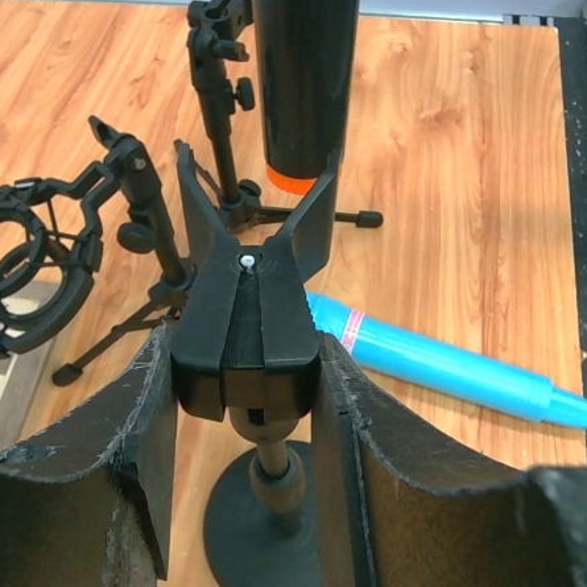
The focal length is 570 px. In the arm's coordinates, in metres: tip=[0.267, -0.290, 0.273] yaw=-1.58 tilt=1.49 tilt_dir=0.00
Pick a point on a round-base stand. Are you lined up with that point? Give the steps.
Round-base stand: pixel (265, 557)
Spot straight below the gripper: (249, 342)
Error right in the image ≈ 0.013 m
Error up in the image ≈ -0.061 m
Image right, in the arm's axes = (cos(yaw), sin(yaw)) = (cos(-1.58), sin(-1.58)) = (-0.009, -1.000)
Image up, in the arm's axes = (-sin(yaw), cos(yaw)) = (1.000, -0.009)
Move = error right × image right + error up × image up = 0.013 × (-0.009, -1.000) + (-0.061) × (1.000, -0.009) = (-0.061, -0.012) m
Target = tip + move = (0.267, -0.290) + (-0.061, -0.012) = (0.206, -0.302) m
Distance to move = √((-0.061)² + (-0.012)²) = 0.062 m
Lined up (within 0.02 m)? 0.062 ≥ 0.02, so no
